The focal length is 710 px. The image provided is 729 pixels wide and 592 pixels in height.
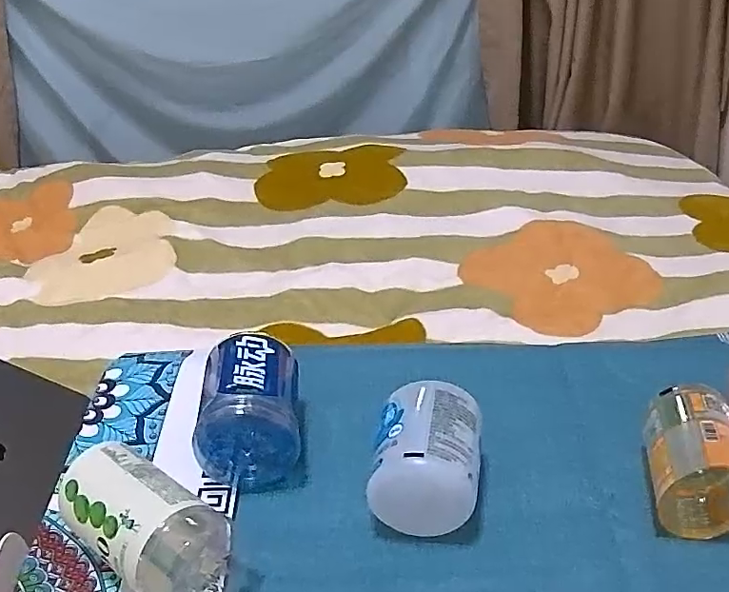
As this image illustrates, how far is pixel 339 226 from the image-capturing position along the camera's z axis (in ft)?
3.631

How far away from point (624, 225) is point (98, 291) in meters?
0.822

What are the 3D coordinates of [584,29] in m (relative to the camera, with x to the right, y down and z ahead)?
(0.469, -0.611, 1.452)

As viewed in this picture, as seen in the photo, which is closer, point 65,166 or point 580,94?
point 65,166

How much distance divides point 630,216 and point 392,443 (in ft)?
2.895

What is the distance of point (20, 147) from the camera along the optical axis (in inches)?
63.95

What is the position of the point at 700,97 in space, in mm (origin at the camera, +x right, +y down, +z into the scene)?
(752, -491, 1466)

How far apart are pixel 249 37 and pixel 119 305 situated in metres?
0.863

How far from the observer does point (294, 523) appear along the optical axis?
1.315ft

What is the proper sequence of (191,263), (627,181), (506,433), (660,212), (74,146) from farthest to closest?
(74,146)
(627,181)
(660,212)
(191,263)
(506,433)

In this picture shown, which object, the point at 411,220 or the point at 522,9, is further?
the point at 522,9

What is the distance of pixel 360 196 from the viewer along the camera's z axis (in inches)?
46.01

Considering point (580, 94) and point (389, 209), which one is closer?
point (389, 209)

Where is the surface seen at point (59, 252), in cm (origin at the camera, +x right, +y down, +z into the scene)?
(-51.5, -9.2, 113.3)

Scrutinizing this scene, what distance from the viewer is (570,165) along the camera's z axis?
4.172ft

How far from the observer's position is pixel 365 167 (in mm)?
1252

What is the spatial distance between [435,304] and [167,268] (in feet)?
1.312

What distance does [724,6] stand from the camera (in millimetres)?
1315

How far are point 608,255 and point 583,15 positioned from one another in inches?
28.23

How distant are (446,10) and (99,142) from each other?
87.9 centimetres

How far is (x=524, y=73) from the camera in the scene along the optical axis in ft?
5.209

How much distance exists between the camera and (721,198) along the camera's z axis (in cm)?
117.7

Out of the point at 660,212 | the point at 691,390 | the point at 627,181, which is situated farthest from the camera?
the point at 627,181
